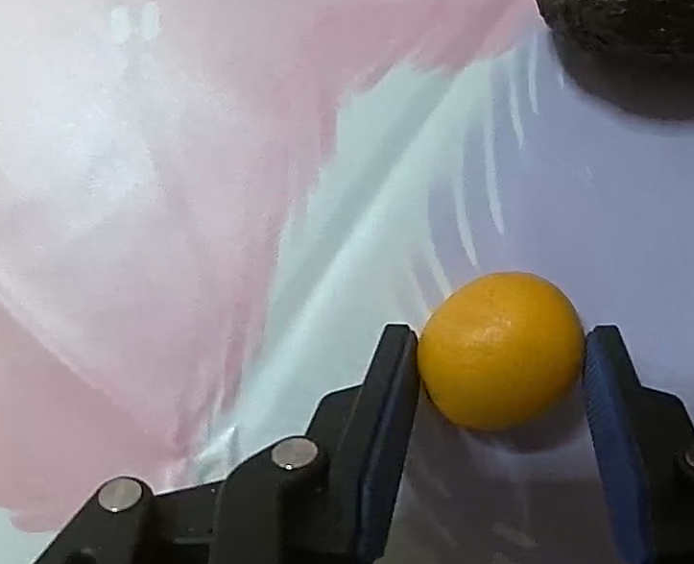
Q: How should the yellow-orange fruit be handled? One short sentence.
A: Hold it gently but firmly so it doesn't get bruised or roll away.
Q: Camera-to-spot at (112, 121) range? [mm] Digits only.
A: 138
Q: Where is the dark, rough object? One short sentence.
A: It is on the patterned surface, beyond the yellow-orange fruit at the top right.
Q: Give me the range from the camera to the spot at (650, 90). [mm] Digits only.
A: 141
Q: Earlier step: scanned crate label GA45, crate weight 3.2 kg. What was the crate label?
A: GA45
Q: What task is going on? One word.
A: Grasping
Q: How far back from the lens is the spot at (236, 407)? [mm] Digits only.
A: 133
